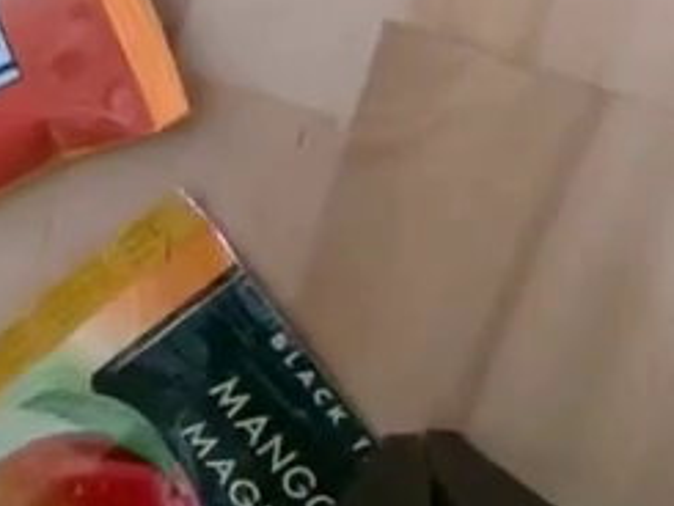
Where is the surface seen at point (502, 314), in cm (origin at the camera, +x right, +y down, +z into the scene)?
(1.9, 0.7, 10.0)

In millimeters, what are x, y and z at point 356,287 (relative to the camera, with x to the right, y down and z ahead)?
(2, 4, 102)

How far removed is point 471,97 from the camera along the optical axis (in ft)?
0.32

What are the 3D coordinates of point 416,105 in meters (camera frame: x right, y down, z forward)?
(0.009, -0.016, 0.098)

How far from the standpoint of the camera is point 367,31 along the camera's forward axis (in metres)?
0.10

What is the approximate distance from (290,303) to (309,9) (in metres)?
0.03

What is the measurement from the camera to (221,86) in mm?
100

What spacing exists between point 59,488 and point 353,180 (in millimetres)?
51

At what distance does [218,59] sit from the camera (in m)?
0.10

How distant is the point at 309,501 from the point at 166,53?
53mm

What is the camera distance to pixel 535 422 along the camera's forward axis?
10.1 centimetres

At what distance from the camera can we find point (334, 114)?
3.90 inches

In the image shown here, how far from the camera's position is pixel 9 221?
0.349 feet

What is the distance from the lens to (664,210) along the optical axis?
9.6cm

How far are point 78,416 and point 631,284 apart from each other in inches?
2.58

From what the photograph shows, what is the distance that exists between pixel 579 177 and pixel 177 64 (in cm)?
4.6

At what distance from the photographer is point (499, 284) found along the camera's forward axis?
9.9 cm
